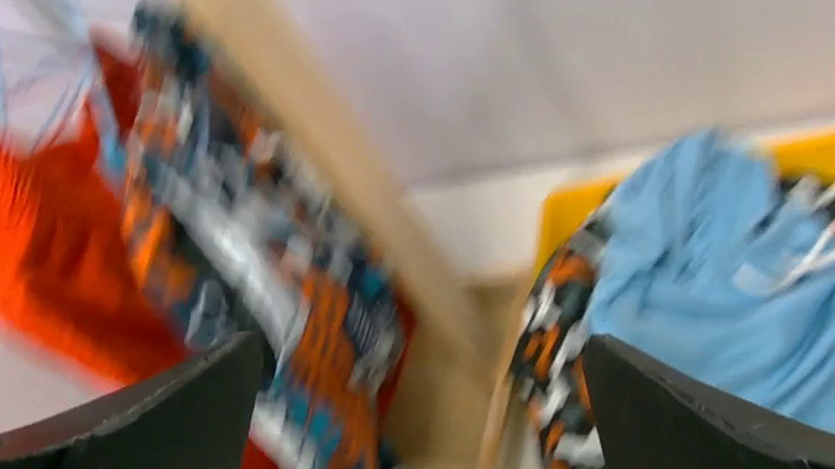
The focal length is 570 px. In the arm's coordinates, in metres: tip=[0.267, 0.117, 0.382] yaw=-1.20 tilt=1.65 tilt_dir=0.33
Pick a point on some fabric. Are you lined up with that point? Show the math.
Fabric: at (731, 281)
Going straight down, the gripper lands: below the picture
Offset right in the picture ≈ 0.106 m
Offset up in the picture ≈ 0.167 m
Picture right, in the arm's axes = (cos(yaw), sin(yaw)) = (cos(-1.20), sin(-1.20)) = (0.362, -0.932)
Picture up, in the arm's axes = (-sin(yaw), cos(yaw)) = (0.932, 0.362)
Move = offset right × picture right + offset up × picture up = 0.106 × (0.362, -0.932) + 0.167 × (0.932, 0.362) = (0.194, -0.038) m
Target = tip + move = (0.267, 0.117) + (0.194, -0.038) = (0.461, 0.079) m
Length of the move = √(0.194² + (-0.038)²) = 0.198 m
Lined up (within 0.02 m)? 0.198 ≥ 0.02, so no
